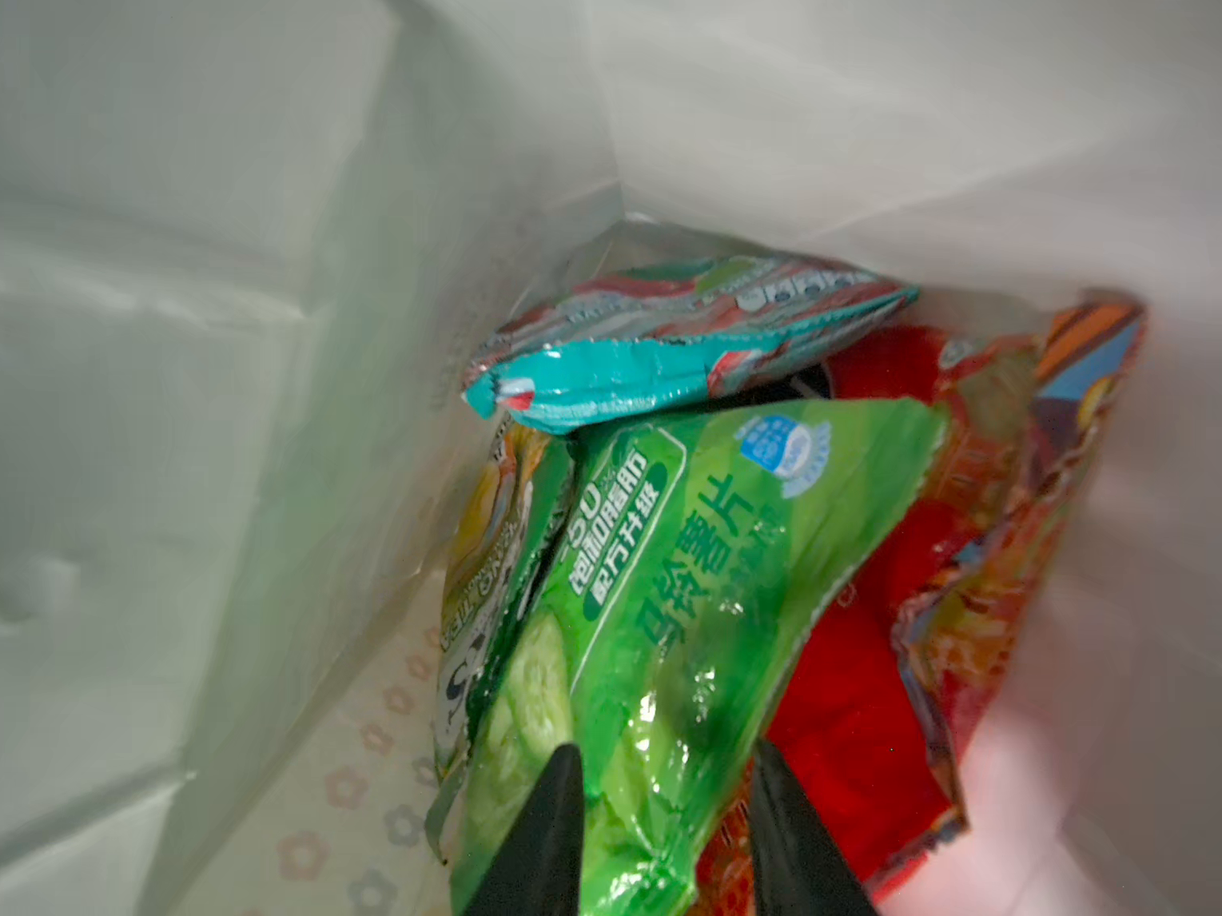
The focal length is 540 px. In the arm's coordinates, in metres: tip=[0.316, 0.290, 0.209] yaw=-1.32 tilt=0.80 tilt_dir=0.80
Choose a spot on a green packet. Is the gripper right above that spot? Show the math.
Green packet: at (706, 625)
Going straight down, the gripper lands at: (650, 771)
Offset right in the picture ≈ 0.008 m
Offset up in the picture ≈ 0.022 m
Picture right, in the arm's axes = (cos(yaw), sin(yaw)) = (cos(-1.32), sin(-1.32)) = (0.248, -0.969)
Picture up, in the arm's axes = (-sin(yaw), cos(yaw)) = (0.969, 0.248)
Move = offset right × picture right + offset up × picture up = 0.008 × (0.248, -0.969) + 0.022 × (0.969, 0.248) = (0.023, -0.002) m
Goal = tip + move = (0.316, 0.290) + (0.023, -0.002) = (0.339, 0.288) m
Length of the move = √(0.023² + (-0.002)²) = 0.023 m
Lined up (within 0.02 m)? 0.023 ≥ 0.02, so no
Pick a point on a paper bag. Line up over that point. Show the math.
Paper bag: at (126, 334)
Going straight down, the gripper lands at: (650, 771)
Offset right in the picture ≈ -0.032 m
Offset up in the picture ≈ 0.057 m
Picture right, in the arm's axes = (cos(yaw), sin(yaw)) = (cos(-1.32), sin(-1.32)) = (0.248, -0.969)
Picture up, in the arm's axes = (-sin(yaw), cos(yaw)) = (0.969, 0.248)
Move = offset right × picture right + offset up × picture up = -0.032 × (0.248, -0.969) + 0.057 × (0.969, 0.248) = (0.047, 0.045) m
Goal = tip + move = (0.316, 0.290) + (0.047, 0.045) = (0.363, 0.335) m
Length of the move = √(0.047² + 0.045²) = 0.065 m
Lined up to begin with (within 0.02 m)? 0.065 ≥ 0.02, so no
